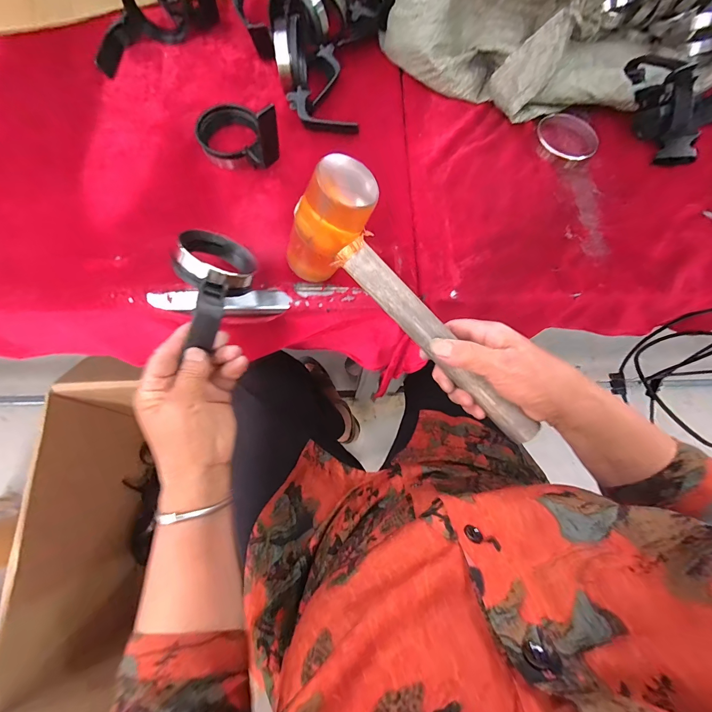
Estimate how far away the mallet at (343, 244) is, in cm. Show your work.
Edges: (328, 154), (519, 444)
Actual size ≈ 29.2 cm
Size in the image = √((519 − 328)² + (444 − 154)²) = 347 px
Focal length ≈ 340 px
Depth = focal length × actual size / size in the image = 340 × 29.2 / 347 = 28.6 cm
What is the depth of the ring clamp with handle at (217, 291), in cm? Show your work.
Edges: (210, 232), (210, 353)
Actual size ≈ 10.8 cm
Size in the image = 353 − 232 = 121 px
Depth = focal length × actual size / size in the image = 340 × 10.8 / 121 = 30.3 cm
